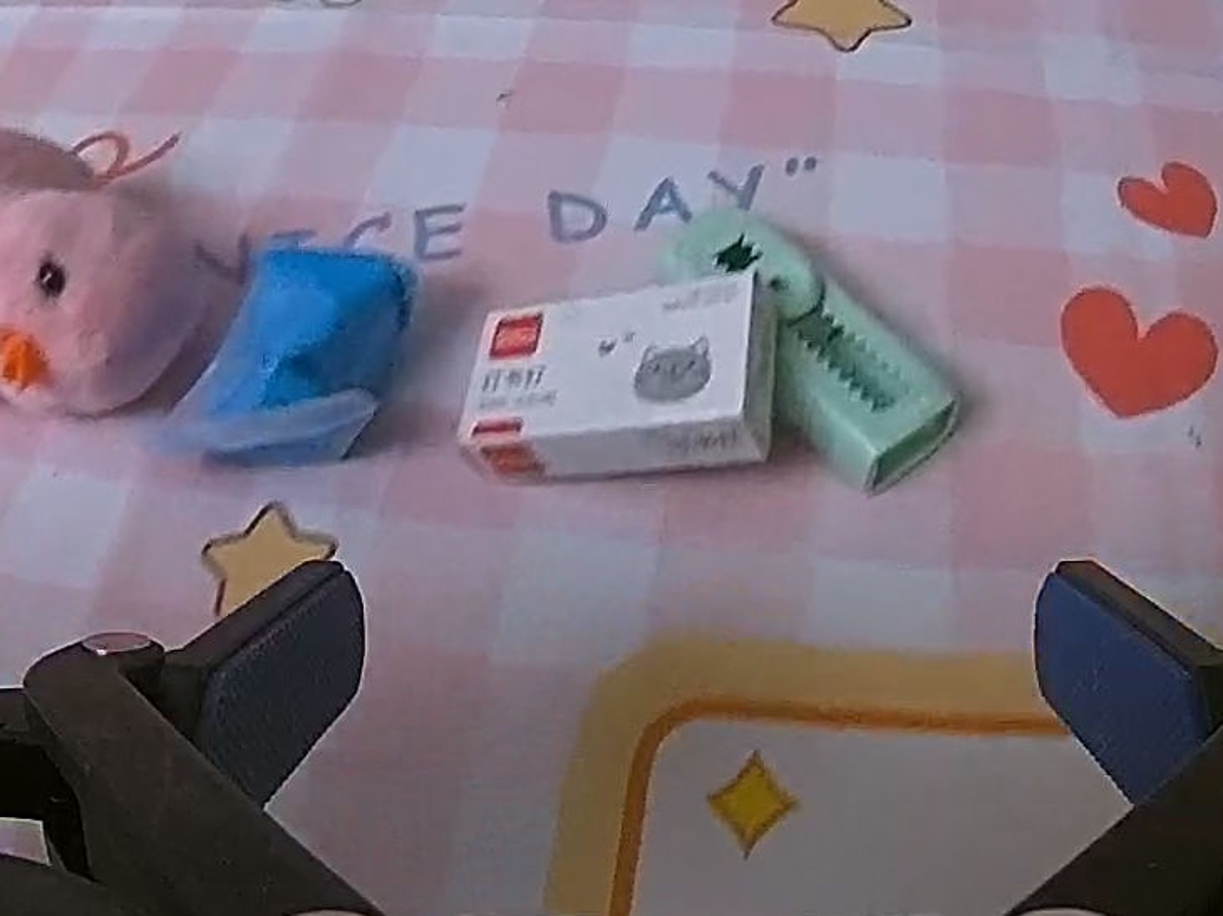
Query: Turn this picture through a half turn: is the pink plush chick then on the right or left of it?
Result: right
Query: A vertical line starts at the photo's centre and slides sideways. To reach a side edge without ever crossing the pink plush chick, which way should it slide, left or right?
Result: right
